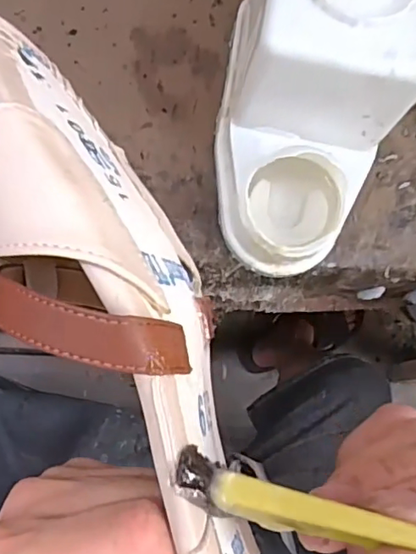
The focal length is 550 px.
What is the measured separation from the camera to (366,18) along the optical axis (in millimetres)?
338

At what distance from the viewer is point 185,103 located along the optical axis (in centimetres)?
43.9

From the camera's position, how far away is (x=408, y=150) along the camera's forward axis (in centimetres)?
45.7

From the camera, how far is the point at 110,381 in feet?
3.424

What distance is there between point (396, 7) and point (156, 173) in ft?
0.570

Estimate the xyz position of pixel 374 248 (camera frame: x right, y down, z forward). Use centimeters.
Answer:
(11.8, -1.6, 43.3)

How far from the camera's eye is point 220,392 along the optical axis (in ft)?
3.594

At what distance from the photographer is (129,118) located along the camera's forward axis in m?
0.430

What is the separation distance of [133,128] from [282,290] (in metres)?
0.178

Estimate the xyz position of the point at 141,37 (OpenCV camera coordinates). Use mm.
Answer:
(-54, -174, 448)

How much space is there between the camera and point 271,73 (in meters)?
0.352

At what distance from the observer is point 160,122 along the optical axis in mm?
433

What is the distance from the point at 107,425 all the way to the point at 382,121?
386 mm

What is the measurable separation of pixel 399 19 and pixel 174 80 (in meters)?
0.164

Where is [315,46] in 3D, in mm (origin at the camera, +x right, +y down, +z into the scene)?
(55, -121, 338)

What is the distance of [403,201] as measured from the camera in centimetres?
44.7

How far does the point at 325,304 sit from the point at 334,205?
0.145m
